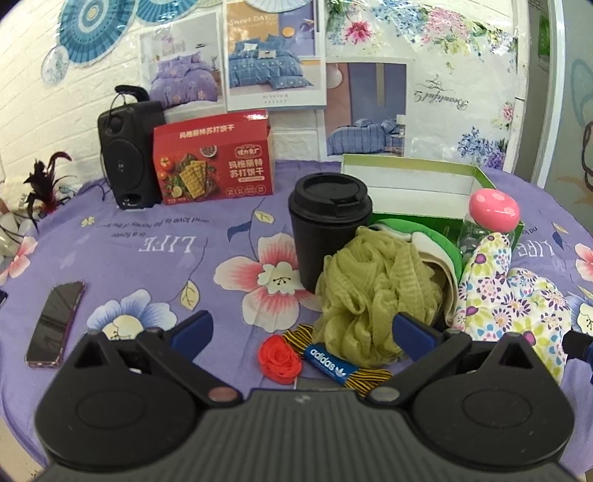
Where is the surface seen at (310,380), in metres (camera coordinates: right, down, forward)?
(0.004, 0.109, 0.205)

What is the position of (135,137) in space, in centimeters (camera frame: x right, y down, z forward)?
(-32.6, -20.8, 42.7)

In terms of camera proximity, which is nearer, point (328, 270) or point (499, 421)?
point (499, 421)

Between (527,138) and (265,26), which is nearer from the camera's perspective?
(265,26)

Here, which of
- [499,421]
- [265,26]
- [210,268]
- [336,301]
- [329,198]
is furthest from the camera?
[265,26]

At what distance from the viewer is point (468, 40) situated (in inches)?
15.48

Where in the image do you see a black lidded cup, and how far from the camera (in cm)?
(330, 226), 25.1 cm

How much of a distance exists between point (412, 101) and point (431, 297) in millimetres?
460

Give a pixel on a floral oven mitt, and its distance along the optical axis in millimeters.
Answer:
(512,300), 198 millimeters

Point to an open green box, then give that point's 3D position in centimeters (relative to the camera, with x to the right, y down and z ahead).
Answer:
(418, 188), at (22.4, -11.3, 50.9)

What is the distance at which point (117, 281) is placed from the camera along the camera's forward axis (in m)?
0.326

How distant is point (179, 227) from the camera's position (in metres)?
0.431

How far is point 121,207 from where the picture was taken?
510 millimetres

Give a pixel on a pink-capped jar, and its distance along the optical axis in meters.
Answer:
[489,219], 0.245 meters

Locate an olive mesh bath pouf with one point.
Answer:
(374, 292)

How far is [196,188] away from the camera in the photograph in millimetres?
498

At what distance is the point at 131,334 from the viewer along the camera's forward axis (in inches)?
10.01

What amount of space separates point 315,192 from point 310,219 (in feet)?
0.092

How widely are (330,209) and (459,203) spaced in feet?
1.185

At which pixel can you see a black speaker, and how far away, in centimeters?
(126,155), 44.2 centimeters

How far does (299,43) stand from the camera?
1.448ft

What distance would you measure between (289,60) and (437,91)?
1.044 ft

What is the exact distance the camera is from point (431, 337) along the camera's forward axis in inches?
3.89
